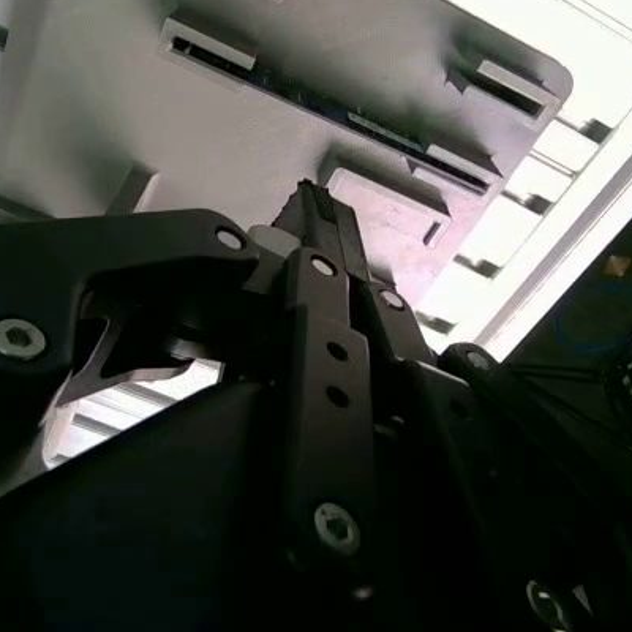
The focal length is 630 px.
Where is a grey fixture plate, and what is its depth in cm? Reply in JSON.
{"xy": [101, 109], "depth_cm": 26.6}
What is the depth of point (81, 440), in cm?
38.4
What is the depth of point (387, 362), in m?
0.111
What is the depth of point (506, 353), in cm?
33.2
